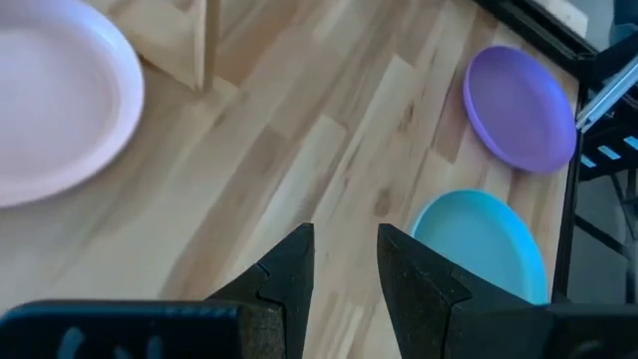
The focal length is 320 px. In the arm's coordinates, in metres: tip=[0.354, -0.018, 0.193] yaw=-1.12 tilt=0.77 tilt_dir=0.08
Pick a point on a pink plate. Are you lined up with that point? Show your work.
Pink plate: pixel (72, 81)
Where the gripper would land, going straight down: (258, 278)
Gap right in the image ~ -0.178 m
Gap up in the image ~ 0.164 m
Image right, in the arm's axes = (cos(yaw), sin(yaw)) = (cos(-1.12), sin(-1.12)) = (0.436, -0.900)
Image up, in the arm's axes = (-sin(yaw), cos(yaw)) = (0.900, 0.436)
Move = gap right * image right + gap up * image up = -0.178 * (0.436, -0.900) + 0.164 * (0.900, 0.436) = (0.070, 0.232) m
Target = tip + move = (0.354, -0.018) + (0.070, 0.232) = (0.424, 0.214) m
Length of the move = sqrt(0.070**2 + 0.232**2) = 0.242 m
Lined up (within 0.02 m)? 0.242 >= 0.02, so no
